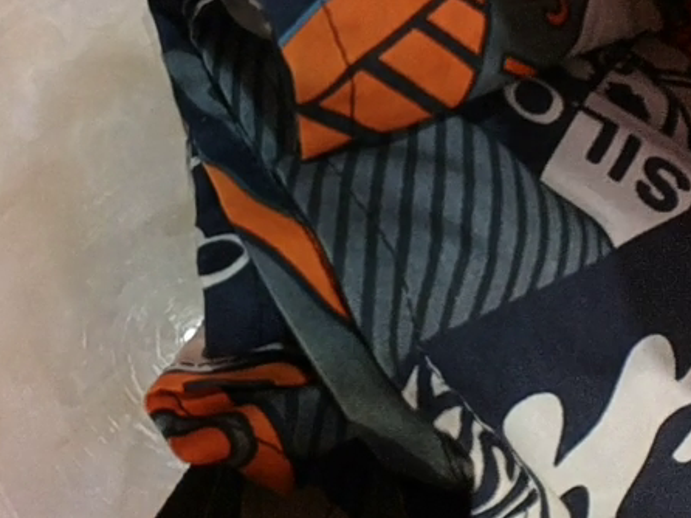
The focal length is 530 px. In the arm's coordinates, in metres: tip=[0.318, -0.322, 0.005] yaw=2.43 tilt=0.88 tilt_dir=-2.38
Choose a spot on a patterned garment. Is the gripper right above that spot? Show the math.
Patterned garment: at (499, 157)
Going straight down, the gripper lands at: (306, 455)
Error right in the image: about 0.034 m
Error up in the image: about 0.053 m
Image right, in the arm's axes = (cos(yaw), sin(yaw)) = (cos(2.43), sin(2.43)) = (-0.757, 0.653)
Image up, in the arm's axes = (-sin(yaw), cos(yaw)) = (-0.653, -0.757)
Move = error right * image right + error up * image up = 0.034 * (-0.757, 0.653) + 0.053 * (-0.653, -0.757) = (-0.060, -0.018) m
Goal = tip + move = (0.318, -0.322) + (-0.060, -0.018) = (0.258, -0.340) m
Distance to move = sqrt((-0.060)^2 + (-0.018)^2) = 0.063 m
Lined up (within 0.02 m)? 0.063 >= 0.02, so no
